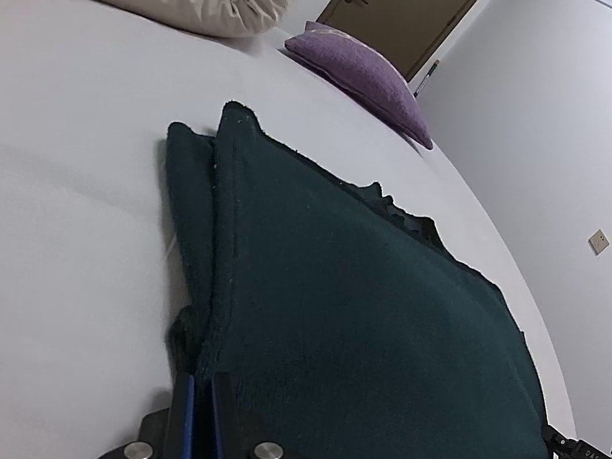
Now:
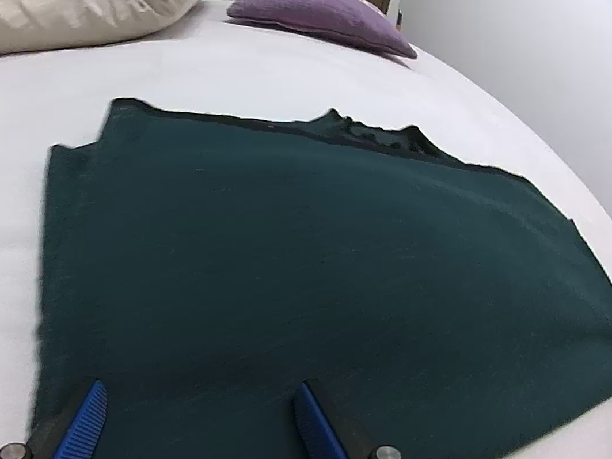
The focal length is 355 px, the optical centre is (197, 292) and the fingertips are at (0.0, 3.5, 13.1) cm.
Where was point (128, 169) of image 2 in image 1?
[255, 182]
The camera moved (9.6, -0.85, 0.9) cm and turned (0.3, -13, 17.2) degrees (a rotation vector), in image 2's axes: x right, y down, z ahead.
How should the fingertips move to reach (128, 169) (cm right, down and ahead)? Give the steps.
Same point in image 1: (255, 182)
Lens distortion: small
Corrected for the turn = (255, 182) rotated by (-0.3, 13, -17.2) degrees = (303, 153)
Shift in x = 303 − 128 = 175 px
Pixels from centre = 303 − 197 = 106 px
Depth = (focal length × move right − pixels from centre × move ahead) ÷ shift = (355 × 9.6 − 106 × 0.9) ÷ 175 = (3408 − 95.4) ÷ 175 = 3312.6 ÷ 175 = 18.9 cm
Right of the camera ≈ -3.9 cm
Down from the camera ≈ -6.9 cm
From the fingertips = (right, down, depth) − fingertips = (-3.9, -6.9, 18.9) − (0.0, 3.5, 13.1) = (-3.9, -10.4, 5.8) cm
Would the fingertips close on that exact spot? no
